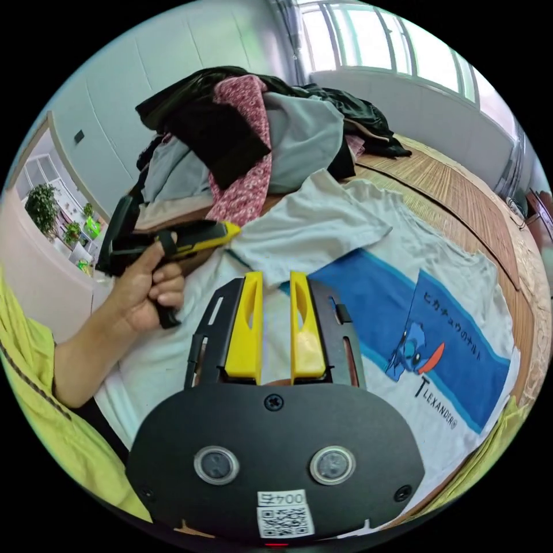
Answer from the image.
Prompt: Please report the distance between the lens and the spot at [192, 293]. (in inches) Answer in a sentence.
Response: The depth of the spot at [192, 293] is 9.5 in.

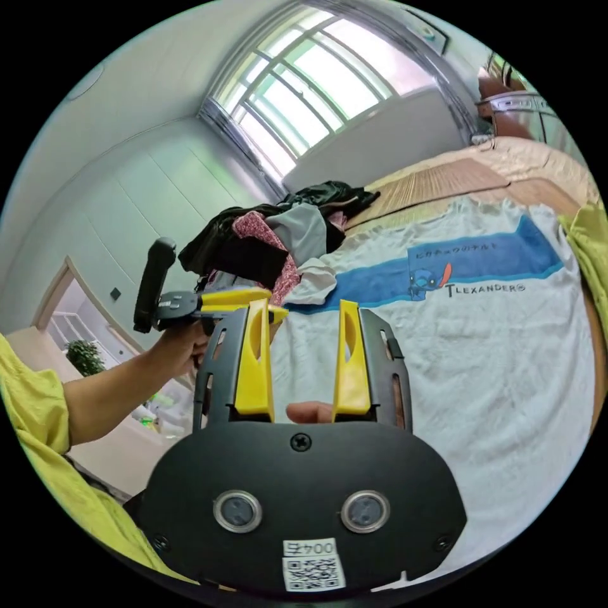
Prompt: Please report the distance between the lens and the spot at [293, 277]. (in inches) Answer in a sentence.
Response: The depth of the spot at [293, 277] is 21.6 in.

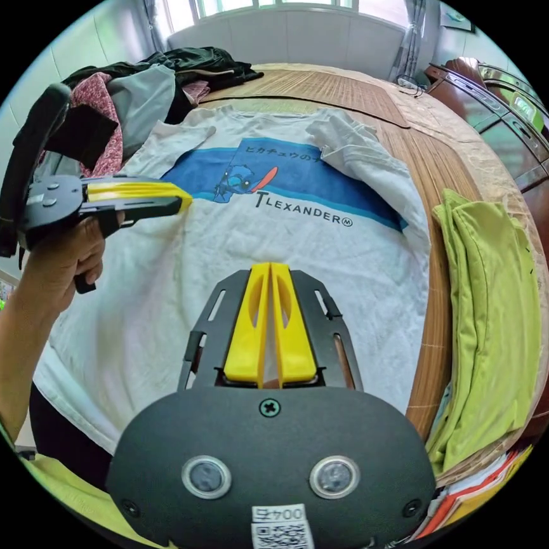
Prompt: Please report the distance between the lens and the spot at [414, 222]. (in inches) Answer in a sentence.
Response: The depth of the spot at [414, 222] is 6.9 in.

